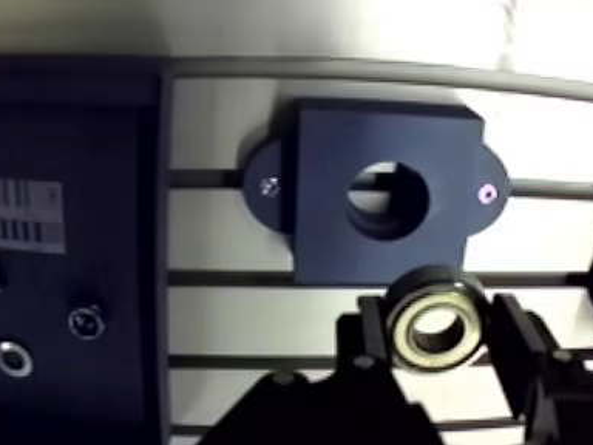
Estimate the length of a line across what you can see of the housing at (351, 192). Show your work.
Physical span ≈ 11.9 cm
Edges: (243, 192), (510, 192)
Span in the image = 510 − 243 = 267 px
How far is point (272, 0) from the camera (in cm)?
22.3
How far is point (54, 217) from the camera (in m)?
0.249
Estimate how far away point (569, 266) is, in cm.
29.3
